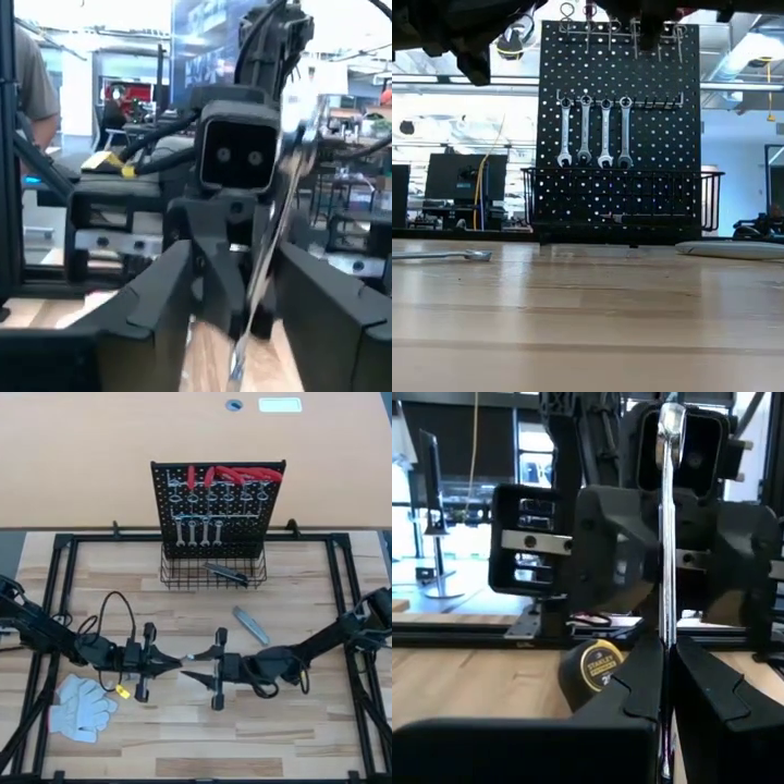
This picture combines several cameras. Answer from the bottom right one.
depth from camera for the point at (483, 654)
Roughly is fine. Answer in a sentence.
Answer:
The camera is separated from the point at (483, 654) by 24 inches.
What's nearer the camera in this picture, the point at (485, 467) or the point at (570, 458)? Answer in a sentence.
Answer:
Comparing the point at (485, 467) with the point at (570, 458), the nearer to the camera is the point at (570, 458).
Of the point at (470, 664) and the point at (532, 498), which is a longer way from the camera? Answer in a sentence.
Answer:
When the point at (470, 664) and the point at (532, 498) are compared by camera distance, the farther is the point at (470, 664).
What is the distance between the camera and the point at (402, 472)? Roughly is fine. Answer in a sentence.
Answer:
The picture puts the point at (402, 472) at a depth of 175 inches.
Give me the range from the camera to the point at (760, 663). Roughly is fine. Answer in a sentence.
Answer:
The estimated depth of the point at (760, 663) from the camera is 22 inches.
